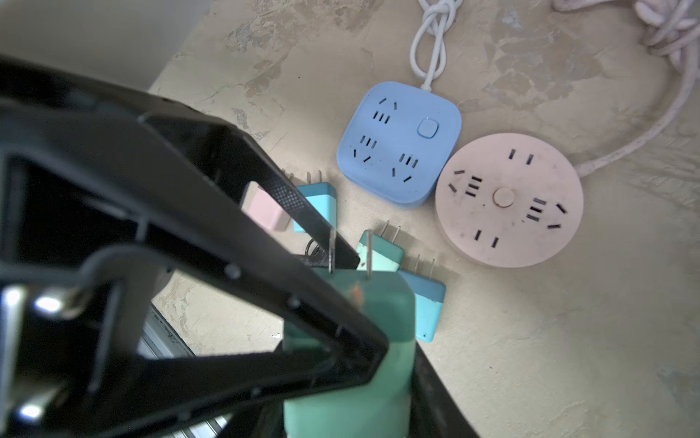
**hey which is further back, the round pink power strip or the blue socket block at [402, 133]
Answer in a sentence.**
The blue socket block is the farther one.

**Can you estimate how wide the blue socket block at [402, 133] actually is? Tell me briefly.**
Probably around 9.6 cm.

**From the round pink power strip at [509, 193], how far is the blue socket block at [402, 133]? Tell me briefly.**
About 9.8 cm apart.

